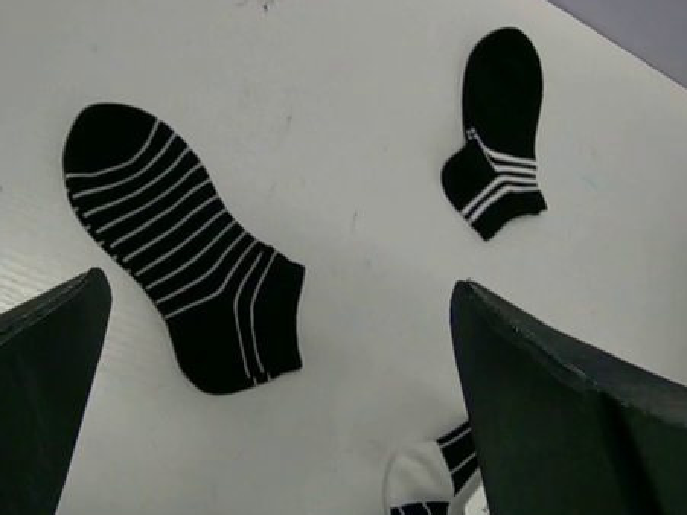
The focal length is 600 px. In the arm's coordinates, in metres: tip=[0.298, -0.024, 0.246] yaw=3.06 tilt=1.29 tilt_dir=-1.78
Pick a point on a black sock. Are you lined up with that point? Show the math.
Black sock: at (224, 291)
Where the gripper would land if lowered vertically: (144, 385)
Offset right in the image: about 0.042 m
Offset up in the image: about 0.059 m
Image right, in the arm's axes = (cos(yaw), sin(yaw)) = (cos(3.06), sin(3.06)) = (-0.997, 0.082)
Image up, in the arm's axes = (-sin(yaw), cos(yaw)) = (-0.082, -0.997)
Move = offset right * image right + offset up * image up = 0.042 * (-0.997, 0.082) + 0.059 * (-0.082, -0.997) = (-0.047, -0.055) m
Target = tip + move = (0.298, -0.024) + (-0.047, -0.055) = (0.251, -0.079) m
Distance to move = sqrt((-0.047)^2 + (-0.055)^2) = 0.072 m
Lined up (within 0.02 m)? 0.072 >= 0.02, so no
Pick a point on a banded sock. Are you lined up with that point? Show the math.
Banded sock: at (428, 474)
Where the gripper would land if lowered vertically: (144, 385)
Offset right in the image: about 0.192 m
Offset up in the image: about -0.050 m
Image right, in the arm's axes = (cos(yaw), sin(yaw)) = (cos(3.06), sin(3.06)) = (-0.997, 0.082)
Image up, in the arm's axes = (-sin(yaw), cos(yaw)) = (-0.082, -0.997)
Move = offset right * image right + offset up * image up = 0.192 * (-0.997, 0.082) + (-0.050) * (-0.082, -0.997) = (-0.187, 0.066) m
Target = tip + move = (0.298, -0.024) + (-0.187, 0.066) = (0.111, 0.042) m
Distance to move = sqrt((-0.187)^2 + 0.066^2) = 0.198 m
Lined up (within 0.02 m)? 0.198 >= 0.02, so no
